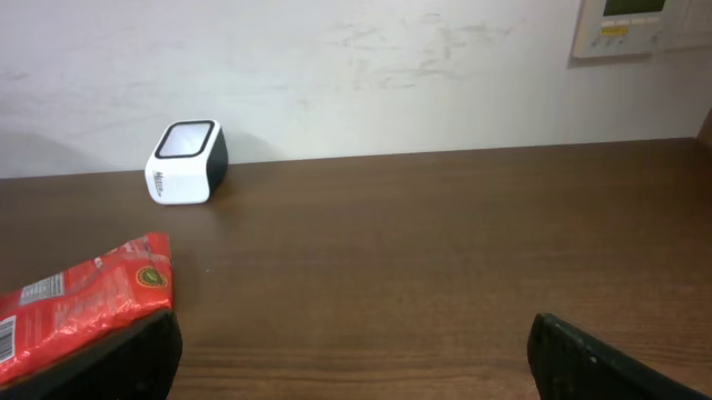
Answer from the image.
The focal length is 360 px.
**Question:** I need to know if the spot at pixel (294, 328) is closer than 20 centimetres to the camera. Answer yes or no.
**Answer:** no

**Question:** I need to know if the spot at pixel (544, 276) is closer than 80 centimetres to the camera. Answer yes or no.
**Answer:** yes

**Question:** I need to know if the spot at pixel (706, 128) is closer than 26 centimetres to the camera. Answer yes or no.
**Answer:** no

**Question:** I need to know if the spot at pixel (493, 56) is closer than 100 centimetres to the camera. Answer yes or no.
**Answer:** yes

